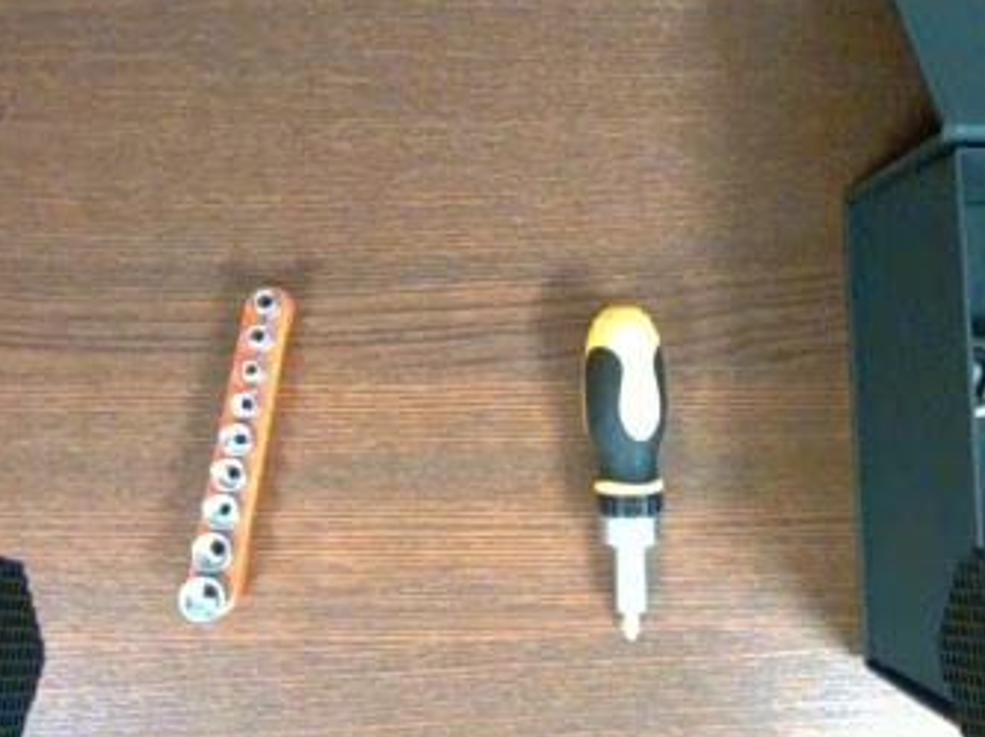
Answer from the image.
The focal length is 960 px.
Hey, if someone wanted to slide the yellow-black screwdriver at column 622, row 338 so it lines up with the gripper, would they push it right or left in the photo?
Left.
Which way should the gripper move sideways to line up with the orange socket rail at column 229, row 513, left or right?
Left.
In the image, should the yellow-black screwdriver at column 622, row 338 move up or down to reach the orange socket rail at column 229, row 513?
Down.
